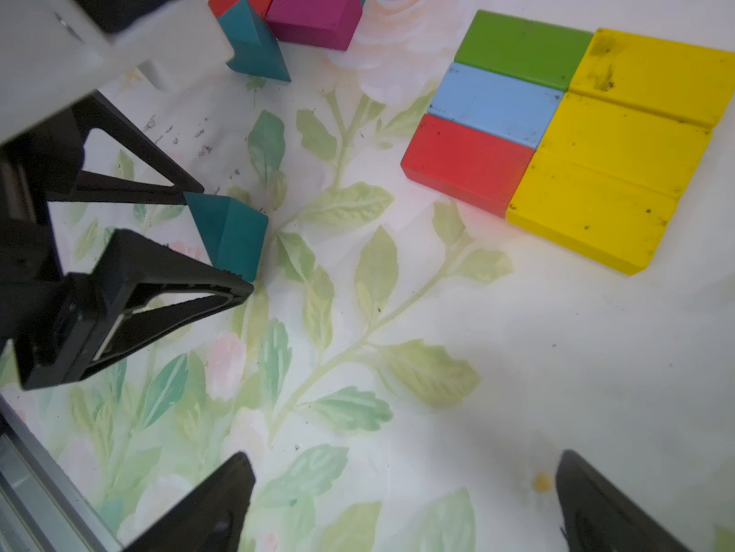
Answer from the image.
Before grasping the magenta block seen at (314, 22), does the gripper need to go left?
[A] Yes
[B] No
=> A
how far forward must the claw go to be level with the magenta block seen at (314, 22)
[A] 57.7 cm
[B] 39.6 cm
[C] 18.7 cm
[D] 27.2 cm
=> C
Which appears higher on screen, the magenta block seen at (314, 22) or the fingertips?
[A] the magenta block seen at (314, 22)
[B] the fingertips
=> A
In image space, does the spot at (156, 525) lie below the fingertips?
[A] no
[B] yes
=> B
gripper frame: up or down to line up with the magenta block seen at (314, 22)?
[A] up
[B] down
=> A
